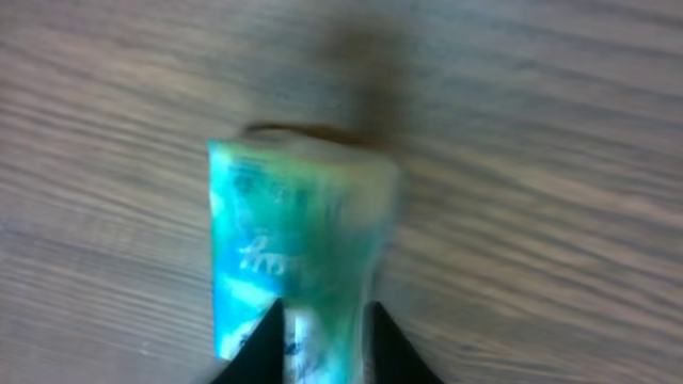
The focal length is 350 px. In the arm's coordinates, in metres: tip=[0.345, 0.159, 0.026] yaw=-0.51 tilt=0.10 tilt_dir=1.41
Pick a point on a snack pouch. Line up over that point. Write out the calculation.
Snack pouch: at (302, 188)
Spot straight below the gripper: (341, 257)
Error right in the picture ~ -0.009 m
Error up in the picture ~ 0.037 m
Picture right, in the arm's axes = (cos(yaw), sin(yaw)) = (cos(-0.51), sin(-0.51)) = (0.873, -0.488)
Picture up, in the arm's axes = (-sin(yaw), cos(yaw)) = (0.488, 0.873)
Move = error right * picture right + error up * picture up = -0.009 * (0.873, -0.488) + 0.037 * (0.488, 0.873) = (0.010, 0.037) m
Target = tip + move = (0.345, 0.159) + (0.010, 0.037) = (0.355, 0.196) m
Length of the move = sqrt(0.010**2 + 0.037**2) = 0.038 m
Lined up before the move (within 0.02 m)? 0.038 >= 0.02, so no
